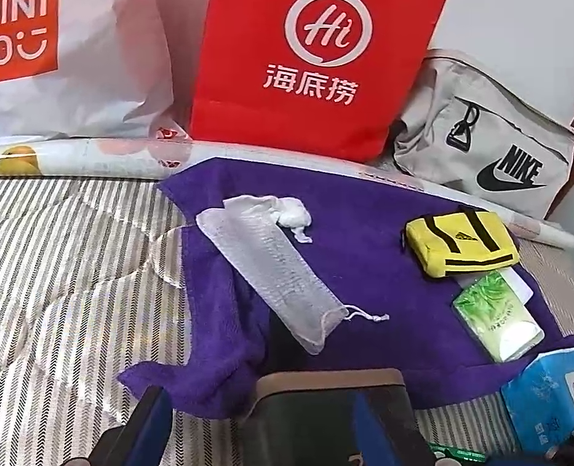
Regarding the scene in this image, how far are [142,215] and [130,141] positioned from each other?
0.070 m

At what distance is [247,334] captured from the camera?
202 millimetres

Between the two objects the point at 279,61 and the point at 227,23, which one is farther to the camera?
the point at 279,61

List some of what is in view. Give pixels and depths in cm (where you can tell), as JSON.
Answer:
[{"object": "blue tissue pack", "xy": [554, 402], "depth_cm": 21.0}, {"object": "white mesh pouch", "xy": [268, 264]}, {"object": "rolled sheet", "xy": [53, 158], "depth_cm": 27.9}, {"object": "green tissue pack", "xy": [499, 315], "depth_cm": 28.1}, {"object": "red paper bag", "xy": [318, 35], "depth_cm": 33.5}, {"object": "purple towel", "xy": [361, 289], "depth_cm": 29.6}]

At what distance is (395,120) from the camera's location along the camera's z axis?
44.8 cm

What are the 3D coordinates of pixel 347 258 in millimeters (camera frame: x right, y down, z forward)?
(52, 21, 319)

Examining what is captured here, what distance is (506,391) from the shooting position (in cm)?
25.9

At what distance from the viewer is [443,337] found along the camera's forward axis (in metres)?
0.283

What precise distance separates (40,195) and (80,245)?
79mm

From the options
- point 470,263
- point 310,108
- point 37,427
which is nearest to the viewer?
point 37,427

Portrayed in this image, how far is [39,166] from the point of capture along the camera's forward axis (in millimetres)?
276

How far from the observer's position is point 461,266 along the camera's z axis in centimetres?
29.9

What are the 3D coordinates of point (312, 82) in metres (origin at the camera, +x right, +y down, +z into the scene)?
(0.028, -0.157, 0.369)

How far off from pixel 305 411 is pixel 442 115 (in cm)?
40.9

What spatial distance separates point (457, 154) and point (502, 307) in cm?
22.1

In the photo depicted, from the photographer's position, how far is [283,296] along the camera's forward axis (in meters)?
0.223

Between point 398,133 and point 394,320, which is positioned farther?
point 398,133

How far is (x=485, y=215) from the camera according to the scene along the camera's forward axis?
0.342 m
